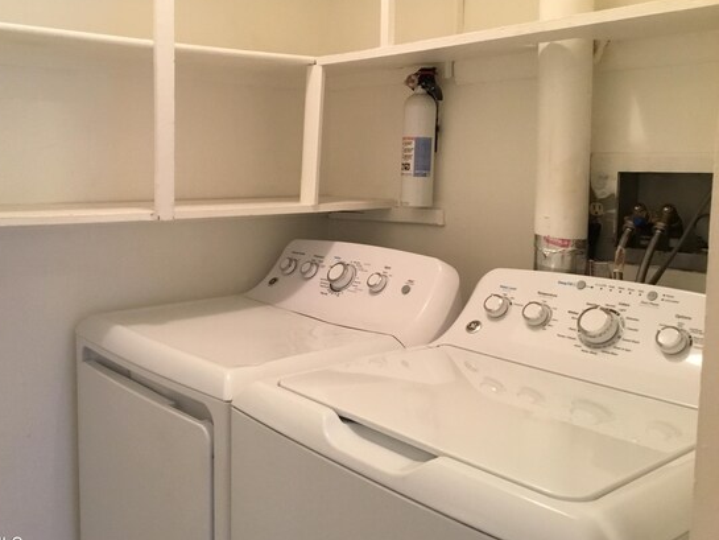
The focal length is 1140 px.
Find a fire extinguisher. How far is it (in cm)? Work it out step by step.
Pixel: (420, 139)
Edges: (414, 206), (425, 67)
Size in pixels = sqrt((425 - 414)^2 + (206 - 67)^2) = 139 px
Actual size ≈ 36.0 cm
Distance = focal length * actual size / size in pixels = 1140 * 36.0 / 139 = 295.3 cm
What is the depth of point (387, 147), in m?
3.179
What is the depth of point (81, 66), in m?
2.874
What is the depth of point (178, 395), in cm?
251.9
